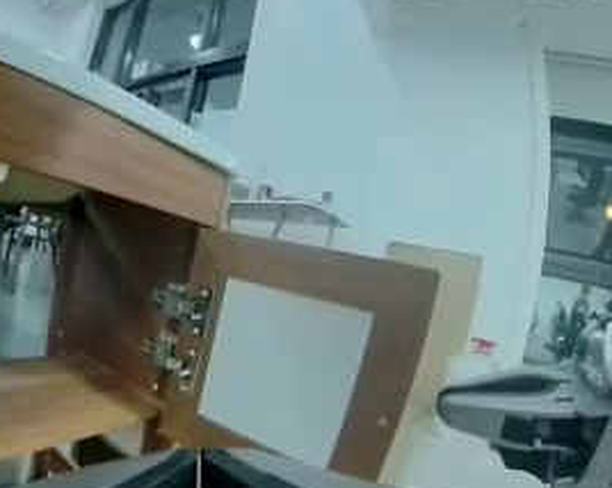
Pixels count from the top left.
Estimate how far from the lens the spot at (206, 204) is. Answer: 0.41 meters
The spot at (58, 363) — depth? Answer: 0.42 meters
The spot at (471, 270) — depth? Answer: 2.17 meters
